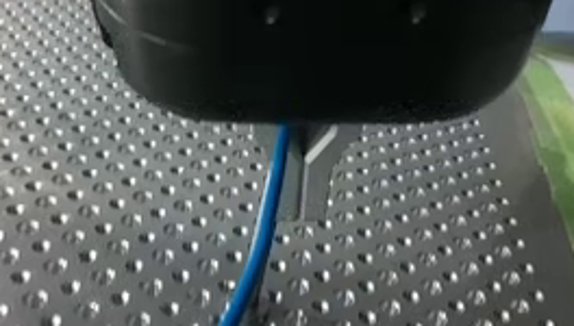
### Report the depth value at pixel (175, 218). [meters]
0.306m.

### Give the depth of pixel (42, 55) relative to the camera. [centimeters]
42.6cm.

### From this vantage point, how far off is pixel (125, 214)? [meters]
0.302m.

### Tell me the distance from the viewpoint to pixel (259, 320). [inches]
10.3in.

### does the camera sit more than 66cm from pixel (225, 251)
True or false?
False.

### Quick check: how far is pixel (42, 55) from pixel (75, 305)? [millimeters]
231mm.

